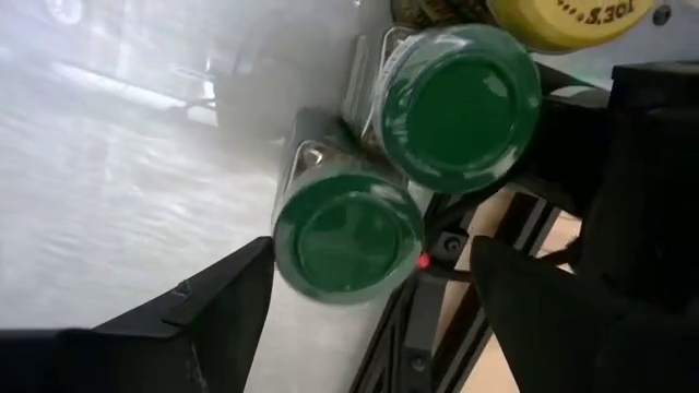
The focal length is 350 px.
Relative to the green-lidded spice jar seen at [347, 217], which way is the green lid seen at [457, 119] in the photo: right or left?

right

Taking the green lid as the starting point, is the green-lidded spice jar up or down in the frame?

down

